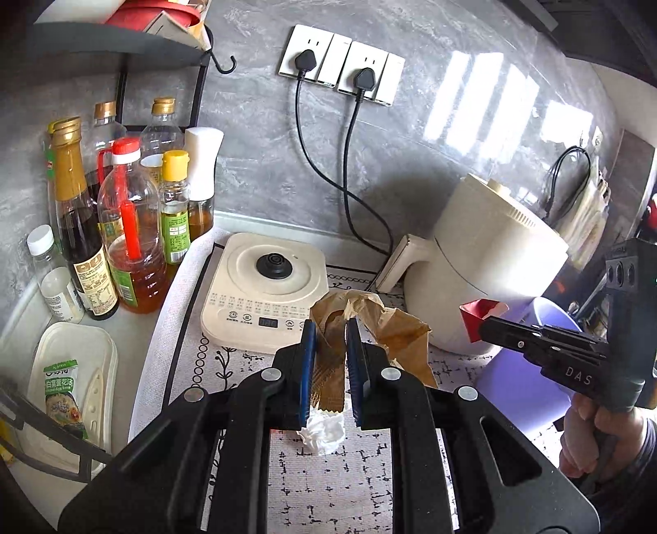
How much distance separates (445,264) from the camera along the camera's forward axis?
0.34m

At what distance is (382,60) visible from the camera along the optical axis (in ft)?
0.92

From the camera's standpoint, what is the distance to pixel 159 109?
0.23 metres

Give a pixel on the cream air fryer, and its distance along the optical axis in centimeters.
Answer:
(484, 279), 29.0 centimeters

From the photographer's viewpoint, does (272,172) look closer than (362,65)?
No

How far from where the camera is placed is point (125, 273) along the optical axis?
22.3cm

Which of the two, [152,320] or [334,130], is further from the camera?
[334,130]

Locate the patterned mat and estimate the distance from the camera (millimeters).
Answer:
(336,472), 195 millimeters

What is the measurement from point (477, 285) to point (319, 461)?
29.0 cm

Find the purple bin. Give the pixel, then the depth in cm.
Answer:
(530, 370), 21.8 cm

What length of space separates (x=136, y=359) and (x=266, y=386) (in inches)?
10.43

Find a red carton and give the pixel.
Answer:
[476, 316]

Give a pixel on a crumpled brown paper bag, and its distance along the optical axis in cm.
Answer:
(369, 324), 14.8 cm

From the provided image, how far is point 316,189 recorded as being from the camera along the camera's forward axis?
417 millimetres

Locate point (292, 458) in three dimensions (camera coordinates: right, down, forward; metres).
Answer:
(-0.036, 0.198, 0.198)

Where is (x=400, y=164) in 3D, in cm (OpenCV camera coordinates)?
(12.4, -17.1, 40.0)

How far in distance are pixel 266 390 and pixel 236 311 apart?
246 mm

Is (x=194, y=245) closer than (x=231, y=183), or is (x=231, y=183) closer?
(x=194, y=245)

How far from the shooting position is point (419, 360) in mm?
147

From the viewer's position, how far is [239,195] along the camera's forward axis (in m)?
0.41

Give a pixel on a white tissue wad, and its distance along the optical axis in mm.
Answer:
[322,429], 226 mm

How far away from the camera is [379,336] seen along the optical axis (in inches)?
5.93

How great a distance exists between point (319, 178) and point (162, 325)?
1.055 feet
